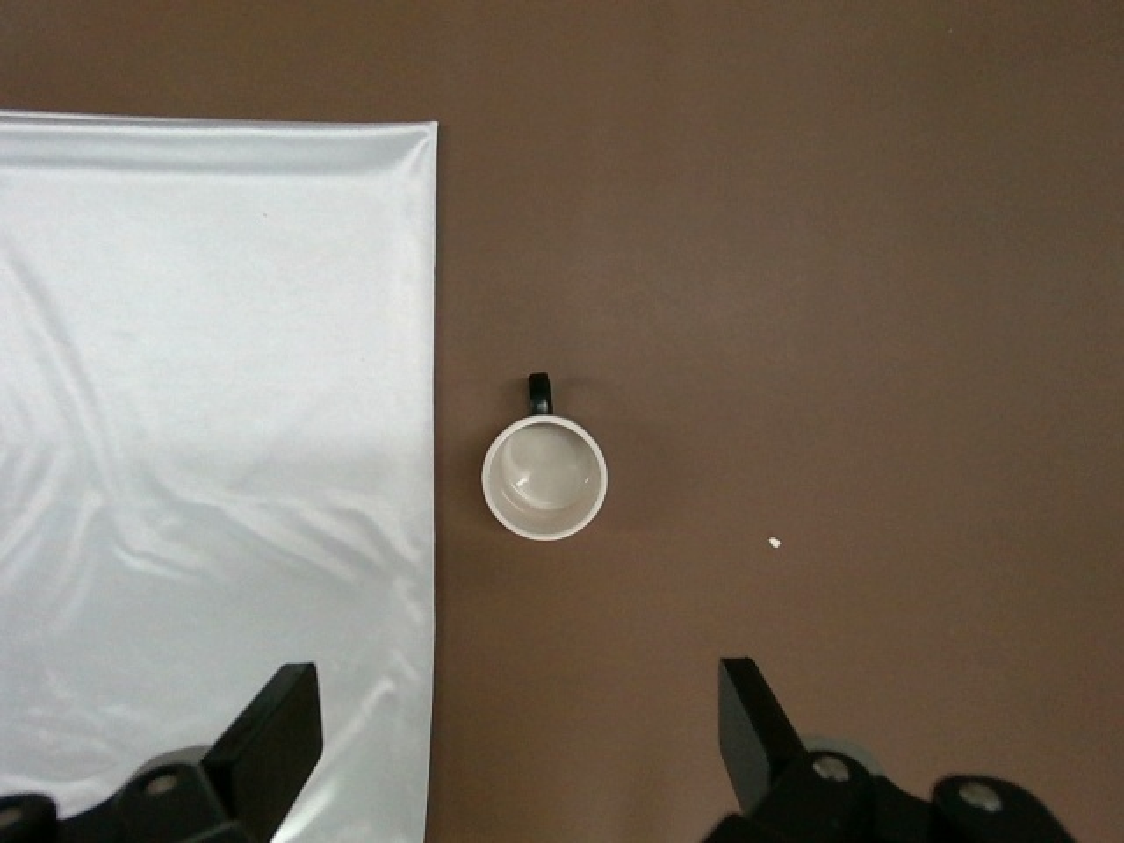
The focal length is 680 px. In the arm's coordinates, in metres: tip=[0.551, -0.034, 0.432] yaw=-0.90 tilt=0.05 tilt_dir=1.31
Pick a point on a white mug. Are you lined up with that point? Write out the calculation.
White mug: pixel (548, 478)
Spot straight below the gripper: (565, 455)
Gap right in the picture: about -0.015 m
Gap up in the picture: about -0.021 m
Picture right, in the arm's axes = (cos(yaw), sin(yaw)) = (cos(-0.90), sin(-0.90)) = (0.622, -0.783)
Picture up, in the arm's axes = (-sin(yaw), cos(yaw)) = (0.783, 0.622)
Move = gap right * picture right + gap up * picture up = -0.015 * (0.622, -0.783) + (-0.021) * (0.783, 0.622) = (-0.026, -0.001) m
Target = tip + move = (0.551, -0.034) + (-0.026, -0.001) = (0.525, -0.035) m
Distance to move = sqrt((-0.026)^2 + (-0.001)^2) = 0.026 m
Lined up (within 0.02 m)? 0.026 >= 0.02, so no
